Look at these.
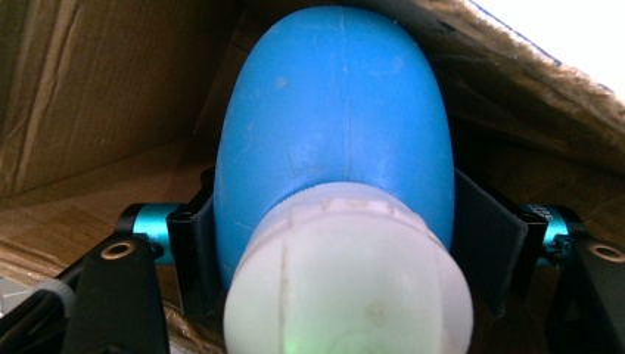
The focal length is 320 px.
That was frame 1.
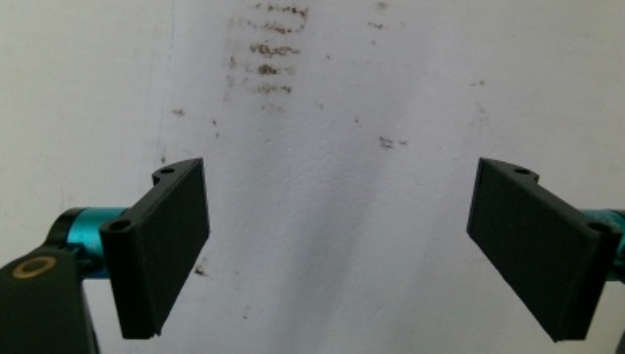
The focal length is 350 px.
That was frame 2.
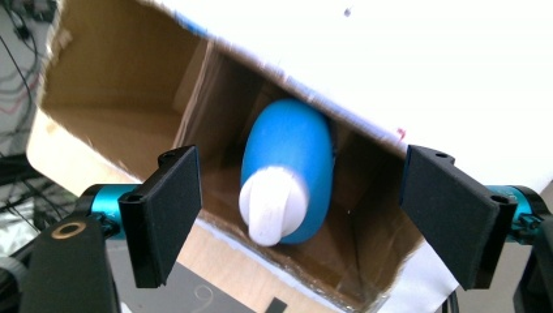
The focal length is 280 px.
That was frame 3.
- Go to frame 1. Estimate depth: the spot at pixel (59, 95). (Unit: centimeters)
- roughly 9.4 centimeters
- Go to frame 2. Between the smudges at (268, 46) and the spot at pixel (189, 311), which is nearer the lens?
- the smudges at (268, 46)
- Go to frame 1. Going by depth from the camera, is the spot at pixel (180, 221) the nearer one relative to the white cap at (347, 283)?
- no
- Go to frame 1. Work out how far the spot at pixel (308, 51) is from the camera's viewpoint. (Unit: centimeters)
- roughly 7.1 centimeters
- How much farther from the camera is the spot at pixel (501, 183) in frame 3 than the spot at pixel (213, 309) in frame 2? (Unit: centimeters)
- 5.5 centimeters
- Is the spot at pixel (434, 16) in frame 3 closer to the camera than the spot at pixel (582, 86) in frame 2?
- no
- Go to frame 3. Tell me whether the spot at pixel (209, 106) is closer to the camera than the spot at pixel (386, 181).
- yes
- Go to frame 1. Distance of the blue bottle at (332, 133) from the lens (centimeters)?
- roughly 6.5 centimeters
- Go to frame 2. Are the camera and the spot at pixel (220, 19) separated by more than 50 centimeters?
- no
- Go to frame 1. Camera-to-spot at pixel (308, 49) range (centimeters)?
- roughly 7.2 centimeters
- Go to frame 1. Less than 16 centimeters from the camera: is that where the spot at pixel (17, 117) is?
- yes
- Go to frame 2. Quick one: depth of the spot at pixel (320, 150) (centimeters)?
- roughly 20.7 centimeters
